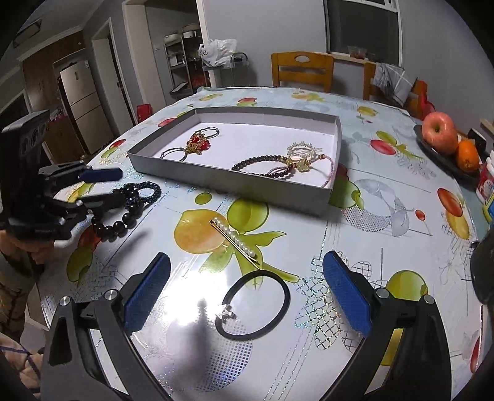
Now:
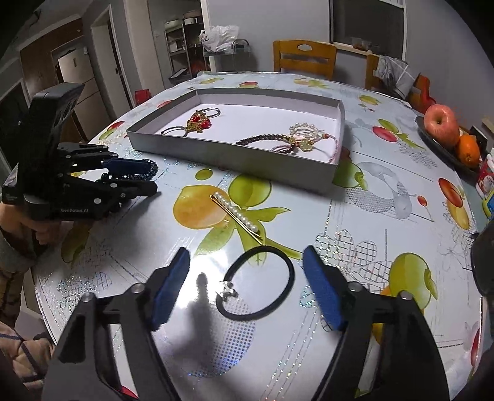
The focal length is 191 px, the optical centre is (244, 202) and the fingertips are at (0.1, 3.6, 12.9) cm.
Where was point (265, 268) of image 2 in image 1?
[262, 291]
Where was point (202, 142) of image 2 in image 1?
[200, 167]
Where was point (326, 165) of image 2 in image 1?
[321, 189]
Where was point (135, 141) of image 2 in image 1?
[136, 162]
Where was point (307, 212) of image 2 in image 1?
[303, 235]
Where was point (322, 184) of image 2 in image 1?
[318, 206]
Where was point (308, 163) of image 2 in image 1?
[304, 187]
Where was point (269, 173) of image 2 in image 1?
[266, 197]
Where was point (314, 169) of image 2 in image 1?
[309, 192]
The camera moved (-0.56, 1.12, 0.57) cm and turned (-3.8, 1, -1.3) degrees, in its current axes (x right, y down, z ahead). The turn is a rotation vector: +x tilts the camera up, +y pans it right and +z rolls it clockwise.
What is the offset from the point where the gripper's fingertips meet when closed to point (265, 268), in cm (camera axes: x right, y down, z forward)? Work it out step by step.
Match in image 1: (262, 291)
Lens distortion: small
With the camera's turn undone = (262, 291) rotated by (3.8, -1, 1.3) degrees = (256, 276)
Shift in x = 256 - 265 = -9 px, too small to triangulate
Depth by eye ≈ 13.0 cm
Right of the camera ≈ 1.5 cm
Down from the camera ≈ 4.7 cm
From the fingertips = (right, down, depth) - fingertips = (1.5, 4.7, 13.0) - (0.1, 3.6, 12.9) = (1.4, 1.1, 0.1) cm
Between the fingers? maybe
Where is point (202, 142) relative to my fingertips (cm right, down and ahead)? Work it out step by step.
Match in image 1: (200, 167)
Lens distortion: too large to triangulate
Depth by eye ≈ 18.5 cm
Right of the camera ≈ -4.4 cm
Down from the camera ≈ -6.2 cm
From the fingertips = (right, down, depth) - fingertips = (-4.4, -6.2, 18.5) - (0.1, 3.6, 12.9) = (-4.5, -9.8, 5.6) cm
Between the fingers? no
